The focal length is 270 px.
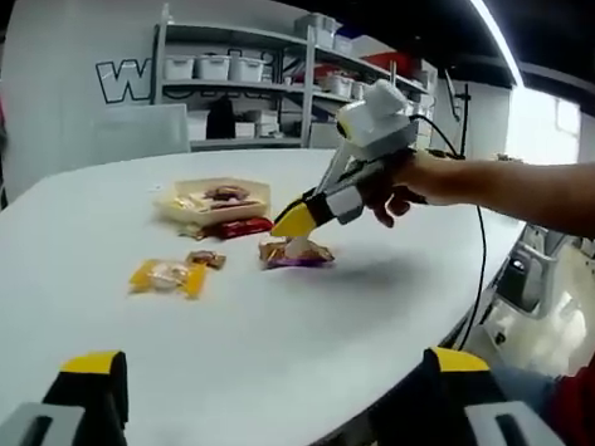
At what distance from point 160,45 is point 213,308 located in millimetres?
2221

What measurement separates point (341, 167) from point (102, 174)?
0.829 metres

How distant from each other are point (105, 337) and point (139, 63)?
2769mm

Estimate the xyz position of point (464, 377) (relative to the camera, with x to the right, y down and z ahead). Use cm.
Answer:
(6.5, 5.6, 7.3)

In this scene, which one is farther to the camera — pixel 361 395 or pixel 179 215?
pixel 179 215

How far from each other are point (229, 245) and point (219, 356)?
0.178 m

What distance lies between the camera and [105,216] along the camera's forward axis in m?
0.385

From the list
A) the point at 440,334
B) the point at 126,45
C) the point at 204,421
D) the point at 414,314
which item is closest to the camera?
the point at 204,421

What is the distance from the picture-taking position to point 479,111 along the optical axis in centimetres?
413.6

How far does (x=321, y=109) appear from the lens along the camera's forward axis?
3178mm

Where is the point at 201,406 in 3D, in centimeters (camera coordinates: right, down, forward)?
(-5.7, 11.4, 12.8)

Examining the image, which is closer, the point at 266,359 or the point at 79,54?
the point at 266,359

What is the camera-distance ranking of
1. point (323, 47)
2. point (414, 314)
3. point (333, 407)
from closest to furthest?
point (333, 407)
point (414, 314)
point (323, 47)

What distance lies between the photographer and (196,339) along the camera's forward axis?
0.181m

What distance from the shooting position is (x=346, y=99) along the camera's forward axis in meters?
2.835

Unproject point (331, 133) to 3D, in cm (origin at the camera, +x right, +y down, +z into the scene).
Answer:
(37.1, -94.5, 269.8)

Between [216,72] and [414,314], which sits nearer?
[414,314]

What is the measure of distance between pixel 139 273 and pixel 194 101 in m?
2.659

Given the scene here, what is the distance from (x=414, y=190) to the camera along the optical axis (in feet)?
0.890

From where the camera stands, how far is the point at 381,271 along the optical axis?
0.306 meters

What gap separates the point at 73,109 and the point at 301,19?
2.599m

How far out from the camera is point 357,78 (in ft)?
11.204

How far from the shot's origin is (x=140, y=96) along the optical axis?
6.690 ft
